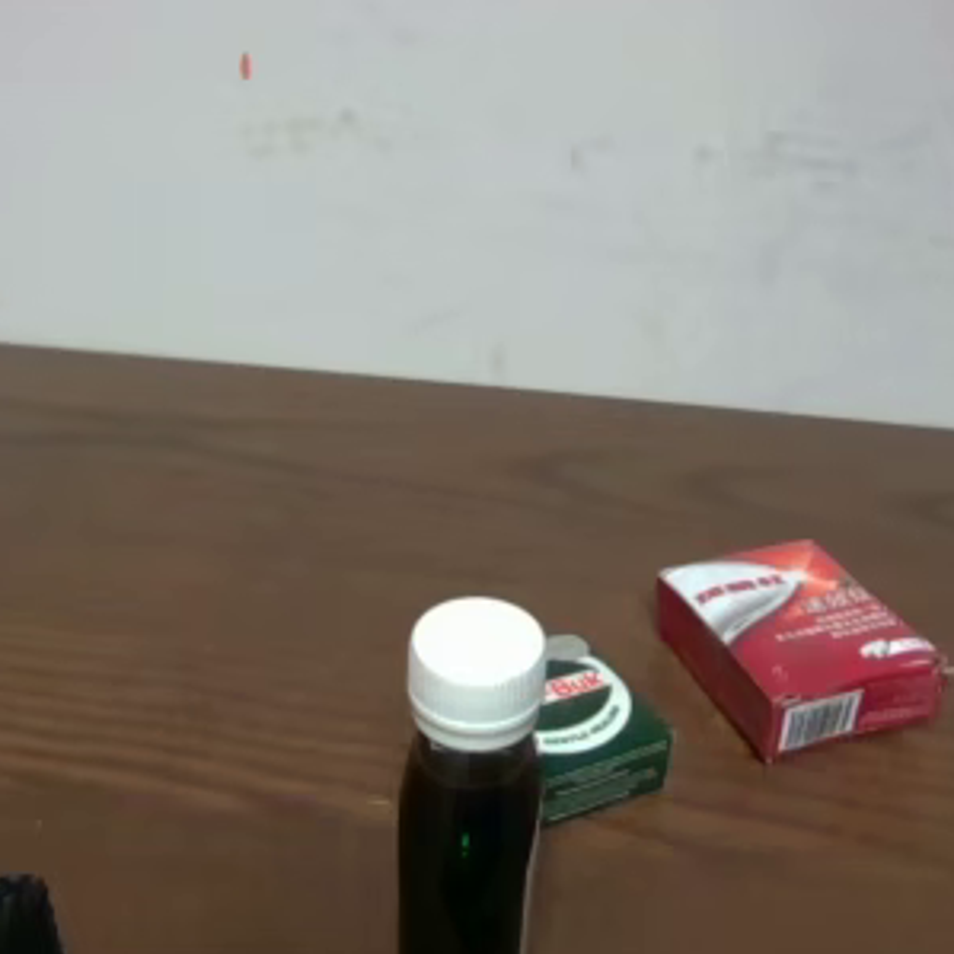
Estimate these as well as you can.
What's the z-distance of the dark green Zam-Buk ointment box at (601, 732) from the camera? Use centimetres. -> 32 centimetres.
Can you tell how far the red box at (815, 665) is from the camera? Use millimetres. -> 351 millimetres.
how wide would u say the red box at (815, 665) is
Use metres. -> 0.08 metres.
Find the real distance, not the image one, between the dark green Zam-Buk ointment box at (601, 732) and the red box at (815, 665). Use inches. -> 3 inches.
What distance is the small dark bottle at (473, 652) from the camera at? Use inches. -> 8 inches.
